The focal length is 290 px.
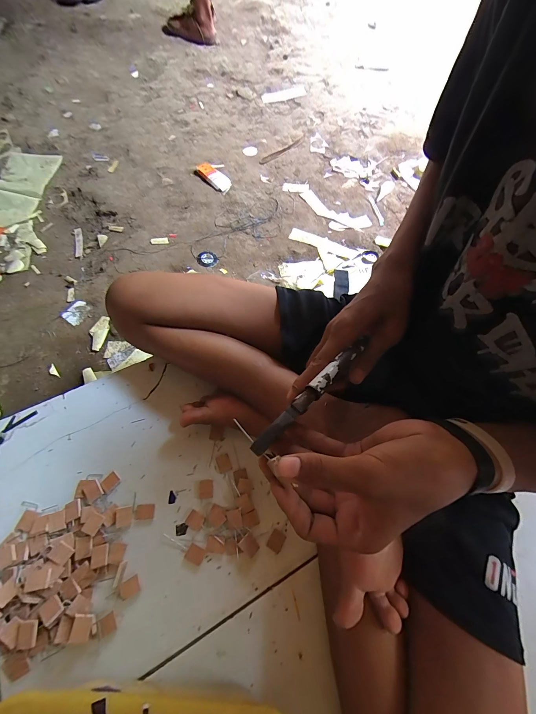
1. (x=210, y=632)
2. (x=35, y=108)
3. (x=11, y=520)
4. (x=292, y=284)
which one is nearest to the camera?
(x=210, y=632)

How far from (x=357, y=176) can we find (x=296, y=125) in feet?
1.077

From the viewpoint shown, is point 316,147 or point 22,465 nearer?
point 22,465

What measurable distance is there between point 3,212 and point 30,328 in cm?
48.3

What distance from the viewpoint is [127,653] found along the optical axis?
34.1cm

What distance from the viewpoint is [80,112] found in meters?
1.091

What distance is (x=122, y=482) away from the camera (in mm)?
423

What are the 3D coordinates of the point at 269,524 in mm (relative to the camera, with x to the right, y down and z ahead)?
(2, 238, 407)

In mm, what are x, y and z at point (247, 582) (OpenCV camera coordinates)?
(-27, 297, 378)

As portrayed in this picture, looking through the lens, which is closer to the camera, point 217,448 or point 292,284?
point 217,448

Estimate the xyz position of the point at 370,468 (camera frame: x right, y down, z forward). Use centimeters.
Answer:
(6.8, 7.3, 19.0)

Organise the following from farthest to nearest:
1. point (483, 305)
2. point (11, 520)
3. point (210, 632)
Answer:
1. point (11, 520)
2. point (210, 632)
3. point (483, 305)

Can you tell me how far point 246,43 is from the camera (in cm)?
133.4

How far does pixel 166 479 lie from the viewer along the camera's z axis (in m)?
0.430

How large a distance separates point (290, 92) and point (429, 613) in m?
1.534

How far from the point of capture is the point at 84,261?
2.651ft

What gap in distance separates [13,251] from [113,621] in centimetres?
95.5

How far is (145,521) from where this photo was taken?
402 mm

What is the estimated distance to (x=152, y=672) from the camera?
33.5cm

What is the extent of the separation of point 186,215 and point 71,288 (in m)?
0.371

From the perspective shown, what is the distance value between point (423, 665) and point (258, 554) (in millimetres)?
201

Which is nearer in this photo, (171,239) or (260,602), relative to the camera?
(260,602)

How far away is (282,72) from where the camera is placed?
3.877ft
